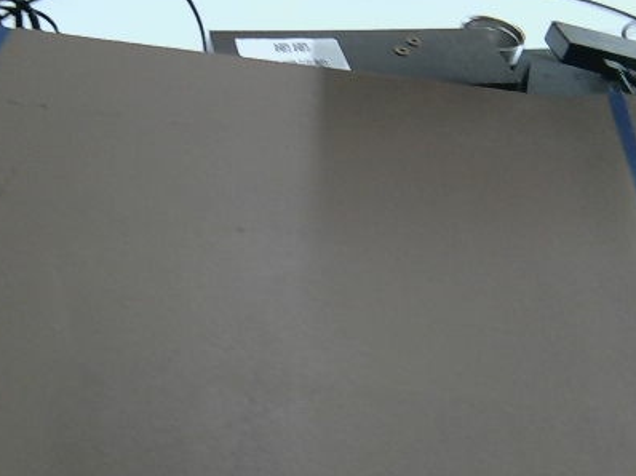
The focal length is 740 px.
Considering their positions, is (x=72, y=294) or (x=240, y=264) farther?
(x=240, y=264)

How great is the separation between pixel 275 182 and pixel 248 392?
0.402ft

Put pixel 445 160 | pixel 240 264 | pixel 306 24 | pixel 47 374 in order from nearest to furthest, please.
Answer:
1. pixel 47 374
2. pixel 240 264
3. pixel 445 160
4. pixel 306 24

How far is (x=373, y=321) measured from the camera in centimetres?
33.3

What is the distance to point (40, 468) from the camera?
0.26 meters

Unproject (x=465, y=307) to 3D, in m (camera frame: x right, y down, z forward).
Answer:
(0.068, 0.032, 0.348)

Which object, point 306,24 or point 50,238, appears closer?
point 50,238

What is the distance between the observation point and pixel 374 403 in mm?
306

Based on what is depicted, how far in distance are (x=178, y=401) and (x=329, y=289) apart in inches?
3.52

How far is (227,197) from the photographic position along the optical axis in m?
0.37

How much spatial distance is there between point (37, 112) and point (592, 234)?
299mm

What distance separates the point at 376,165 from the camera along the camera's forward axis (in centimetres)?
40.2

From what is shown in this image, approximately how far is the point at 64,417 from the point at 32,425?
1.2 centimetres

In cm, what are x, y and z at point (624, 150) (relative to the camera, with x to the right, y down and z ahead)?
(17.7, -5.0, 44.5)

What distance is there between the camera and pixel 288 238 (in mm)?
357

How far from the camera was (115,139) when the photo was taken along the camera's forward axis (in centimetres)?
38.3

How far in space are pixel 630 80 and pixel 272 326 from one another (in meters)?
0.36

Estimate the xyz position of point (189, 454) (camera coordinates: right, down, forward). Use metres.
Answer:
(-0.049, 0.082, 0.277)

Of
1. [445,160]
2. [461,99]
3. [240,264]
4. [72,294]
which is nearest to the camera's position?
[72,294]

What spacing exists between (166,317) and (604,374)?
19.4 centimetres

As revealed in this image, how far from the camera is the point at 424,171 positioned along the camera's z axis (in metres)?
0.41

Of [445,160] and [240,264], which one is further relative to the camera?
[445,160]

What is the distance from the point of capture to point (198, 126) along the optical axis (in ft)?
1.31
